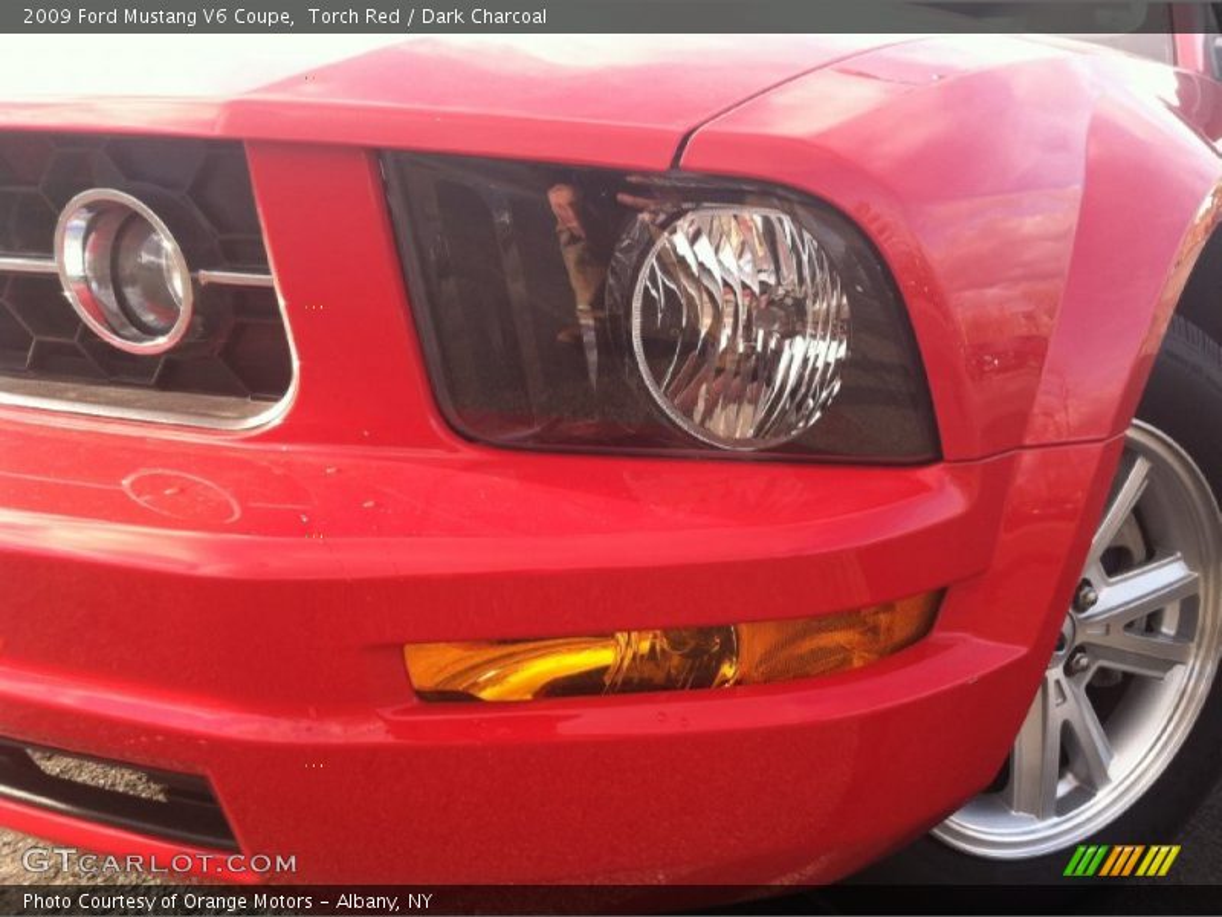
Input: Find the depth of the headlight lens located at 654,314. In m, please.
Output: Seen from the camera, the headlight lens located at 654,314 lies at a depth of 1.280 meters.
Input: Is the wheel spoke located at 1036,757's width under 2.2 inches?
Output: Yes
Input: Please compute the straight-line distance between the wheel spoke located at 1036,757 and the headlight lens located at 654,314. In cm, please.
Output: Between the wheel spoke located at 1036,757 and the headlight lens located at 654,314, the distance is 64.3 centimeters.
